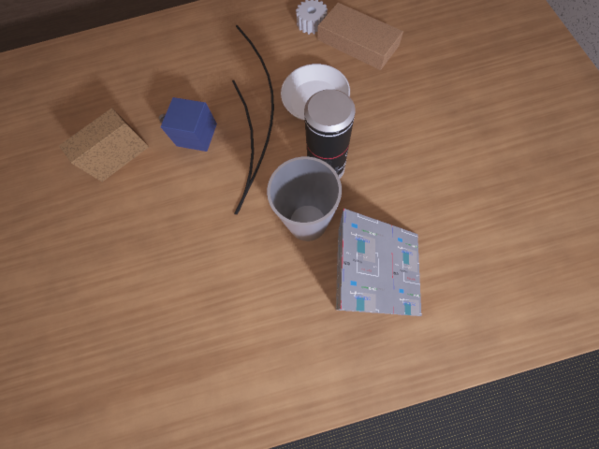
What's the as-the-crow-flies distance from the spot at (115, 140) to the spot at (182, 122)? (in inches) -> 3.9 in.
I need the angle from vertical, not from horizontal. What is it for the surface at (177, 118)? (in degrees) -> 90°.
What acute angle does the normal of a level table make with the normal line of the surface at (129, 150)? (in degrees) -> 90°.
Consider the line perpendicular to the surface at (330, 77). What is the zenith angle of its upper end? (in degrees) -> 54°.
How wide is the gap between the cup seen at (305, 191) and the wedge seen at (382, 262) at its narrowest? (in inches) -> 0.3 in.
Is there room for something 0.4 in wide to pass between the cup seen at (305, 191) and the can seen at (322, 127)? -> Yes.
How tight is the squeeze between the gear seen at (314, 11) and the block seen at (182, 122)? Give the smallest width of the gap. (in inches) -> 8.9 in.
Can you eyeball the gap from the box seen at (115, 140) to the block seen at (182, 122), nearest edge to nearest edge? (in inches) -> 1.7 in.
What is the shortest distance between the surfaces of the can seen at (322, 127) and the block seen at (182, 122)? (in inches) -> 6.2 in.
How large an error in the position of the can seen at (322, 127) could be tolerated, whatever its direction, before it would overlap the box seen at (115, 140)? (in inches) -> 9.9 in.
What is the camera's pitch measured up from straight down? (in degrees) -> 17°.
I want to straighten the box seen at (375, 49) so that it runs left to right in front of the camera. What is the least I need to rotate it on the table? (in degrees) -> 35°.
